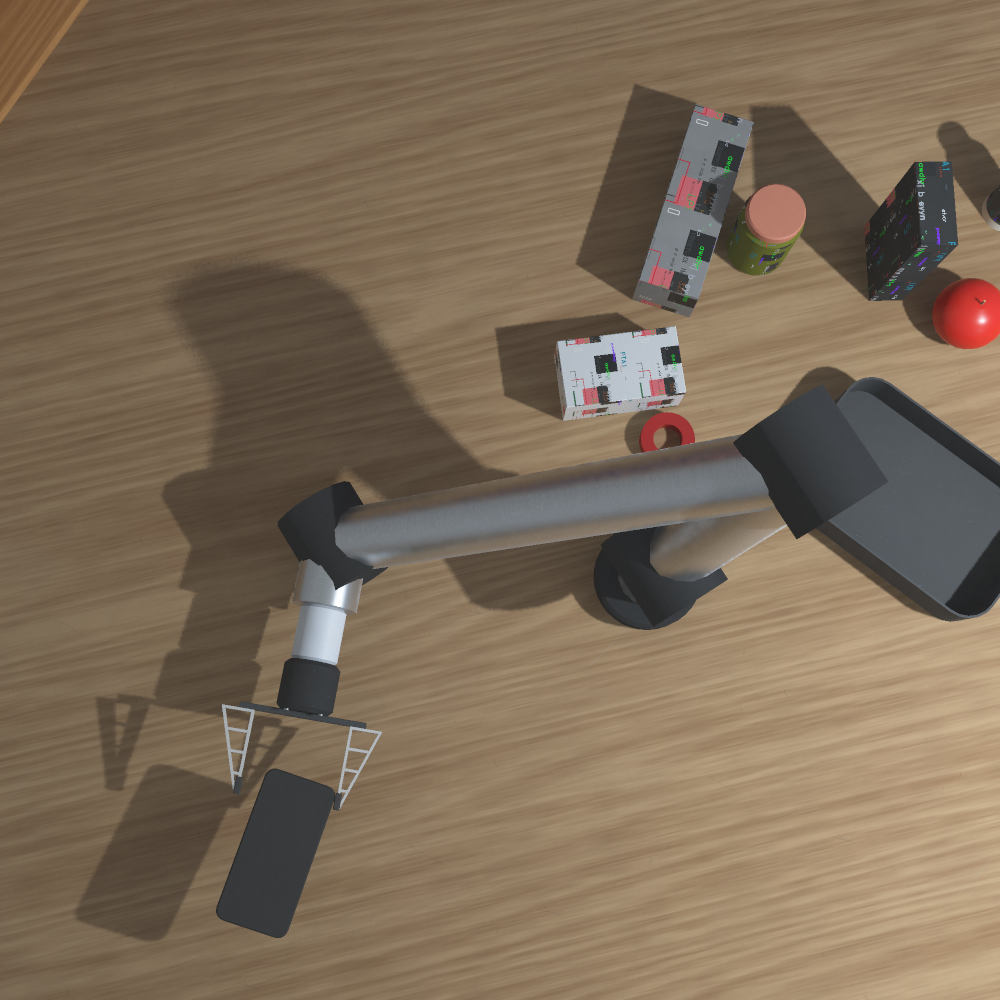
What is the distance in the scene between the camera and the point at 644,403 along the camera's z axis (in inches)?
57.34

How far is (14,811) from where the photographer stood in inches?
55.91

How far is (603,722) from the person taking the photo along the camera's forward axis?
1.439 meters

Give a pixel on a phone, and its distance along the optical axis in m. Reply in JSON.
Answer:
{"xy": [275, 853], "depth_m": 1.311}

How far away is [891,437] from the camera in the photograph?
1487 mm

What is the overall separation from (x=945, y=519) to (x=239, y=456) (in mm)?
780

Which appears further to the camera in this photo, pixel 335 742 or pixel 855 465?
pixel 335 742

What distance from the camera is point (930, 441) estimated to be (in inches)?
58.52

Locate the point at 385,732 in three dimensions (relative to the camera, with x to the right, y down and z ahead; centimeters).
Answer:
(-12.3, 24.9, 143.6)

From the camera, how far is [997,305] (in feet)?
4.736

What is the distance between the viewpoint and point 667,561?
1247 millimetres

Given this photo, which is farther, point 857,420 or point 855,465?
point 857,420

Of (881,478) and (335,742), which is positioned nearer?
(881,478)

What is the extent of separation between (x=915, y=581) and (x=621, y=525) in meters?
0.453

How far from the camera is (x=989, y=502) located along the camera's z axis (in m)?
1.476

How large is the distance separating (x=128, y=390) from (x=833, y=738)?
86.0cm

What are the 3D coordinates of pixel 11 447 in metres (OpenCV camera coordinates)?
(-0.539, -0.058, 1.481)

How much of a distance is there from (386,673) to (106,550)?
33.5 cm
